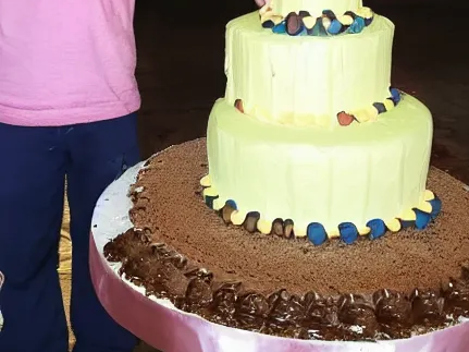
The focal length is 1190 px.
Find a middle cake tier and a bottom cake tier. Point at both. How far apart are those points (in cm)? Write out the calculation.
Middle cake tier: at (321, 171), depth: about 175.6 cm
Bottom cake tier: at (307, 270), depth: about 167.9 cm
Offset in the image plane: about 13.8 cm
Depth offset = 175.6 - 167.9 = 7.7 cm
Total distance = sqrt(offset in the image plane^2 + depth offset^2) = sqrt(13.8^2 + 7.7^2) = 15.8 cm
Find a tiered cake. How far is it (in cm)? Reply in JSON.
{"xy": [311, 178], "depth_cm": 176.2}
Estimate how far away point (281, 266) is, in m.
1.69
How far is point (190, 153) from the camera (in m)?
2.13
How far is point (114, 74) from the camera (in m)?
2.05
